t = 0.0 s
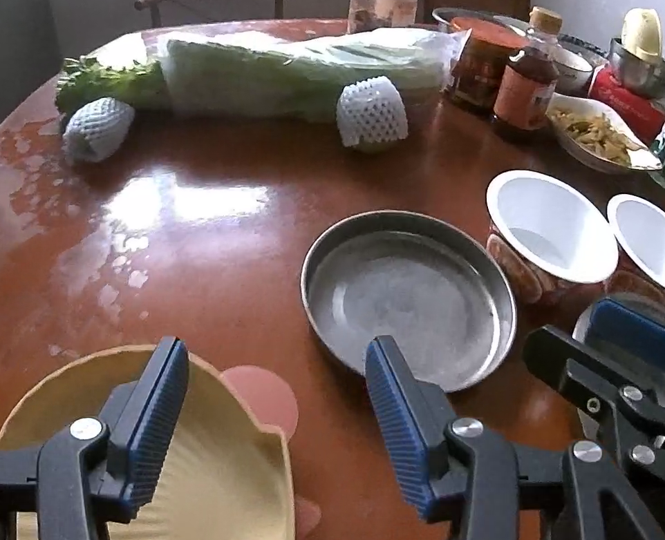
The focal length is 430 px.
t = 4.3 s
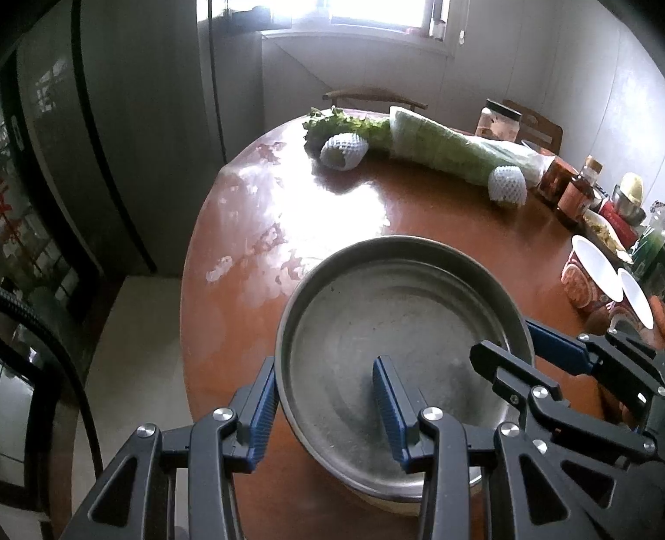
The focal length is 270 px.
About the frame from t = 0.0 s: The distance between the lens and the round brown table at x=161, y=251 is 28.0 cm.
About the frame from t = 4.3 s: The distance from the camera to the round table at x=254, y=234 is 26.1 cm.
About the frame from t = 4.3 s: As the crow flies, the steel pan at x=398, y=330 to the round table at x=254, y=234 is 18.0 cm.
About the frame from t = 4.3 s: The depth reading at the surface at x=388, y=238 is 15.2 cm.
